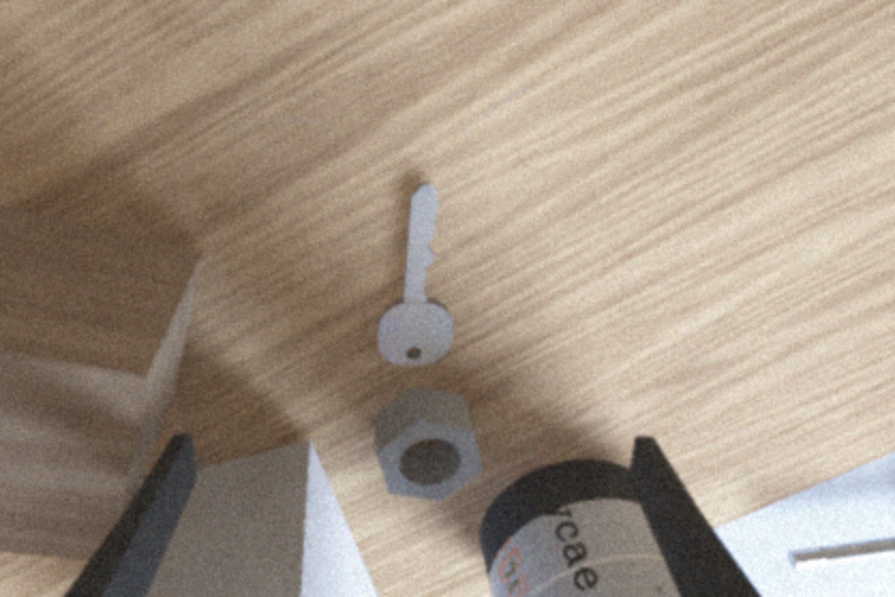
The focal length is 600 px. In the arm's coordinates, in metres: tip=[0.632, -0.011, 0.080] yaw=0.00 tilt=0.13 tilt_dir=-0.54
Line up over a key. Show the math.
Key: at (414, 307)
Going straight down, the gripper lands at: (394, 331)
Error right in the image: about 0.005 m
Error up in the image: about 0.007 m
Image right, in the arm's axes = (cos(yaw), sin(yaw)) = (cos(0.00), sin(0.00)) = (1.000, 0.000)
Image up, in the arm's axes = (-sin(yaw), cos(yaw)) = (0.000, 1.000)
Move = error right * image right + error up * image up = 0.005 * (1.000, 0.000) + 0.007 * (0.000, 1.000) = (0.005, 0.007) m
Goal = tip + move = (0.632, -0.011) + (0.005, 0.007) = (0.637, -0.004) m
Distance to move = sqrt(0.005^2 + 0.007^2) = 0.009 m
Lined up to begin with (within 0.02 m)? 0.009 < 0.02, so yes
